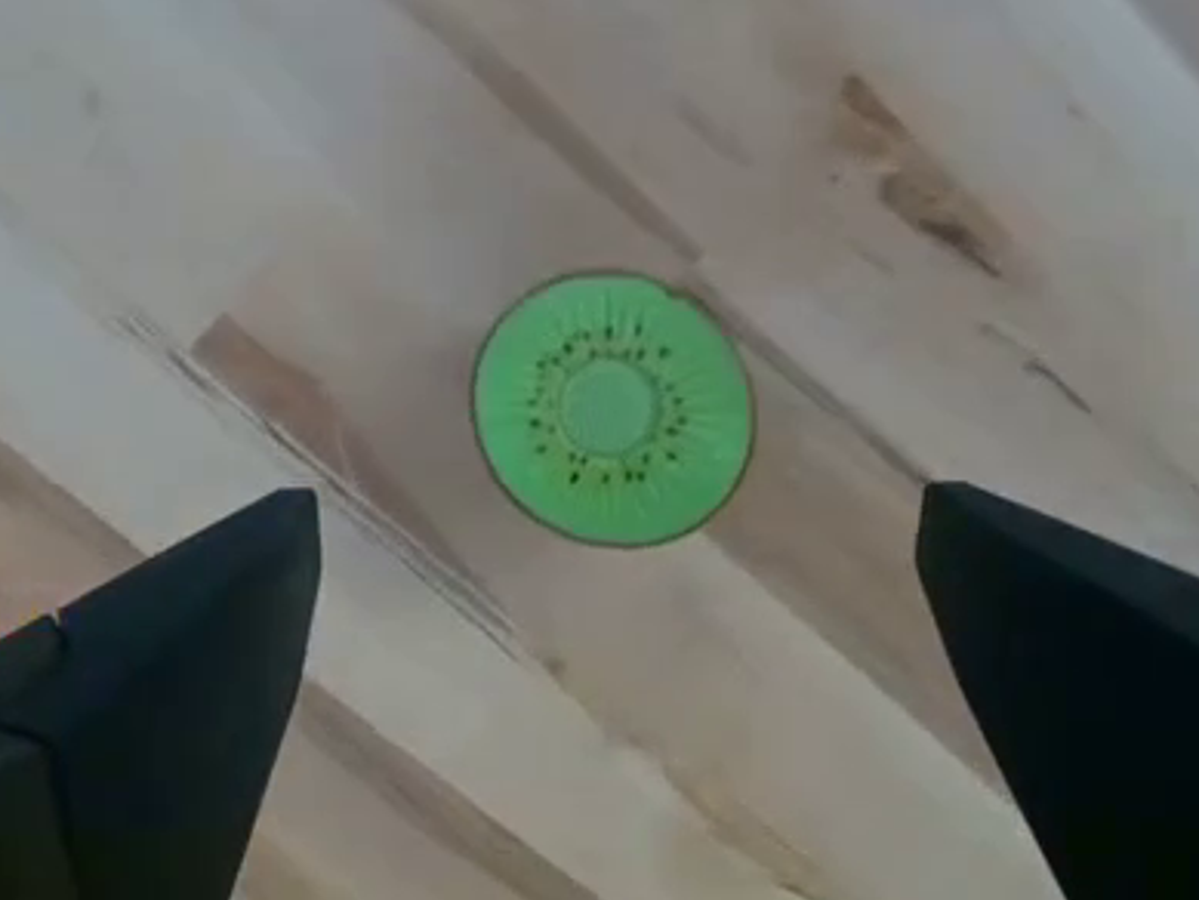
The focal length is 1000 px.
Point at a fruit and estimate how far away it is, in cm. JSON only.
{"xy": [617, 423], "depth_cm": 17.4}
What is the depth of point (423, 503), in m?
0.215
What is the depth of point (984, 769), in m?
0.229
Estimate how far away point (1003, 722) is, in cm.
9.0
